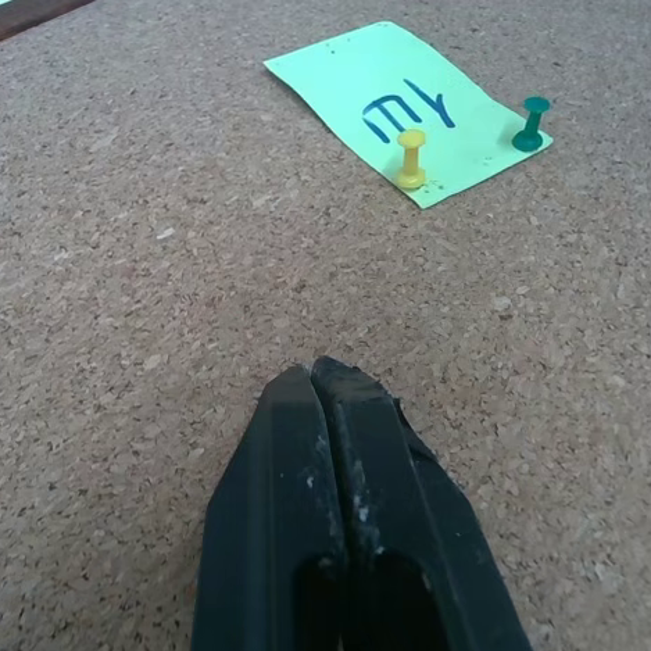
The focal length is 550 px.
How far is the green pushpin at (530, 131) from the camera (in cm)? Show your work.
Physical span ≈ 1.6 cm
Endpoints: (524, 152), (541, 97)
Span in pixels = √((541 − 524)² + (152 − 97)²) = 58 px
Distance from the camera = focal length × physical span / span in pixels = 550 × 1.6 / 58 = 15.2 cm
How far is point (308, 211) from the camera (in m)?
0.14
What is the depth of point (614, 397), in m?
0.11
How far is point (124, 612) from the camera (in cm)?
8.4
